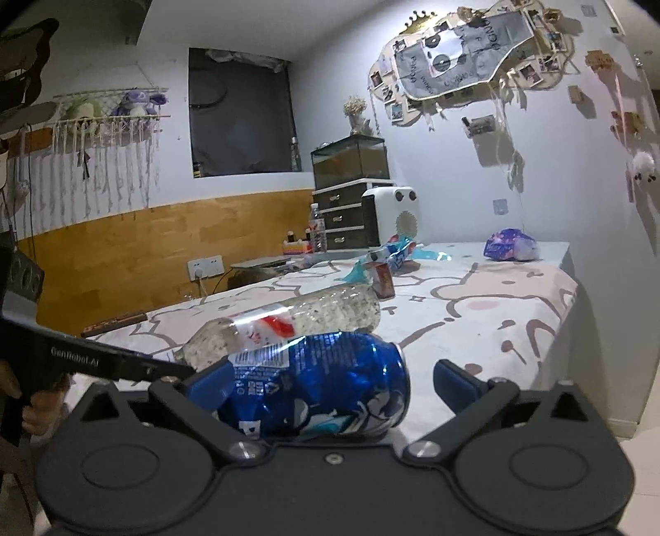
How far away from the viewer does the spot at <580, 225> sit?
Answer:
roughly 30.8 inches
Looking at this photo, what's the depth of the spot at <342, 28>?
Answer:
roughly 48.8 inches
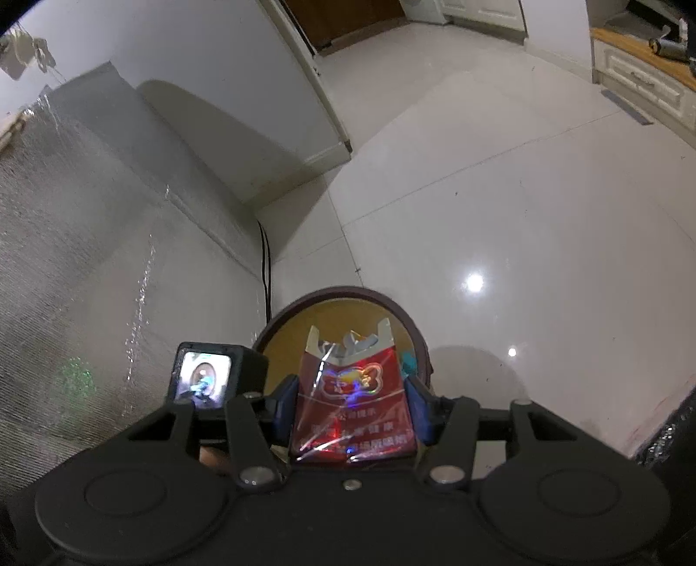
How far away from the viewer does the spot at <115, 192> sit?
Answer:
roughly 16.5 inches
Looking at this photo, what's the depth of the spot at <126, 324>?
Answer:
roughly 14.8 inches
